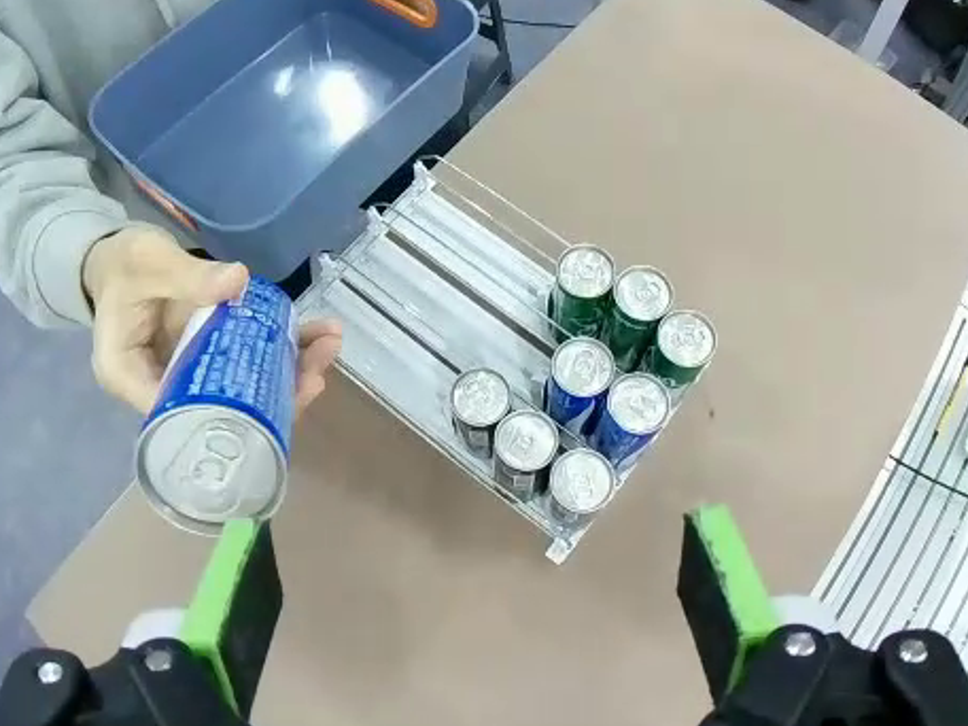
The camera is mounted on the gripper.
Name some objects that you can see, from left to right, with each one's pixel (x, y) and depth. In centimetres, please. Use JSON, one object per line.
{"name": "white wire can rack", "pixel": [440, 283], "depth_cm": 79.6}
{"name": "silver soda can", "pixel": [480, 398], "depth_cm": 62.0}
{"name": "silver soda can", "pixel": [525, 440], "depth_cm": 60.4}
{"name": "silver soda can", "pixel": [582, 480], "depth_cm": 58.8}
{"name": "green soda can", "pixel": [584, 274], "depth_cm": 65.0}
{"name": "green soda can", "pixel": [642, 296], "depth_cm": 63.6}
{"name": "green soda can", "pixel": [682, 349], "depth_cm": 61.5}

